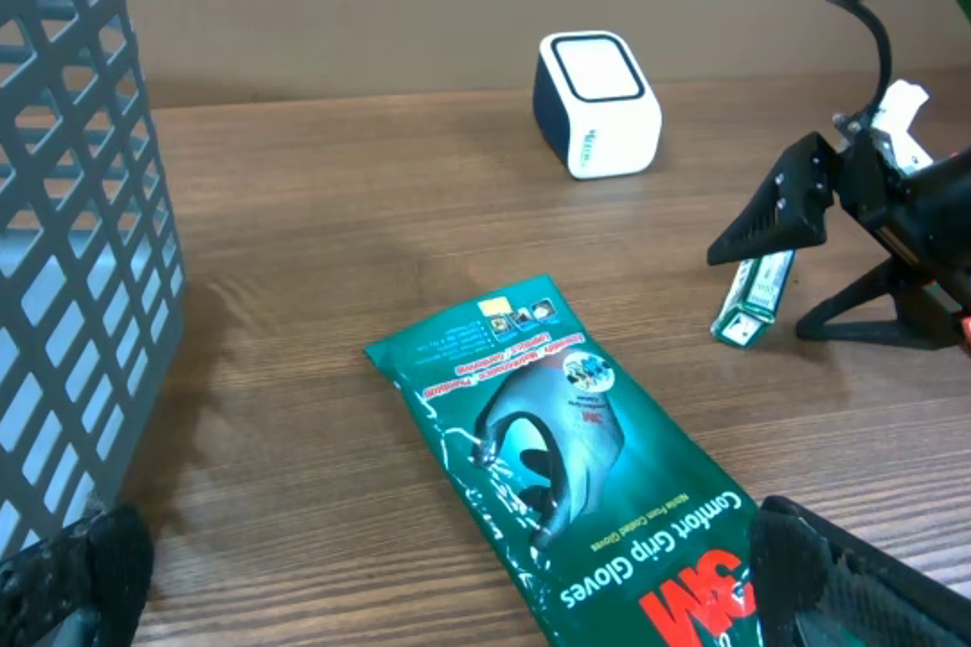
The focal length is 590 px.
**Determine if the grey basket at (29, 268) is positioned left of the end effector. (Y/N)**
Y

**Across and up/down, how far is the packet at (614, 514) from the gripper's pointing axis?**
80 mm to the right, then 139 mm down

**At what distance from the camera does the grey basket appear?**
roughly 193 mm

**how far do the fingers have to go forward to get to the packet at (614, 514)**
roughly 147 mm

